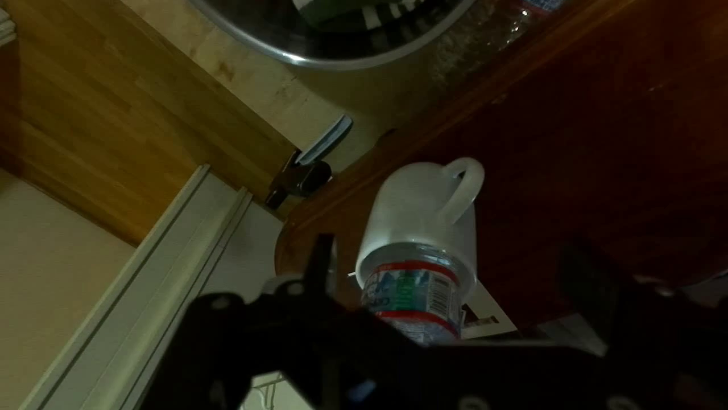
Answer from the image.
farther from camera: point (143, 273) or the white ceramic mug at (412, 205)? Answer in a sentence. Point (143, 273) is farther.
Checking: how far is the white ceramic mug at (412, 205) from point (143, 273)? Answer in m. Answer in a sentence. My estimate is 1.53 m.
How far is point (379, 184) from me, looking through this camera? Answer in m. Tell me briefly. About 0.36 m.
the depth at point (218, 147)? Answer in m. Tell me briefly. 1.80 m, roughly.
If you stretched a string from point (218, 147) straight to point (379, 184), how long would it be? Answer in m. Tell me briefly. ~1.60 m
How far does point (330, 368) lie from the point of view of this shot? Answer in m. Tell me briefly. 0.10 m from the camera.
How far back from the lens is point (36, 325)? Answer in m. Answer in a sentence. Its depth is about 1.94 m.
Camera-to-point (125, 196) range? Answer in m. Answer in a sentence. I'd say 2.15 m.
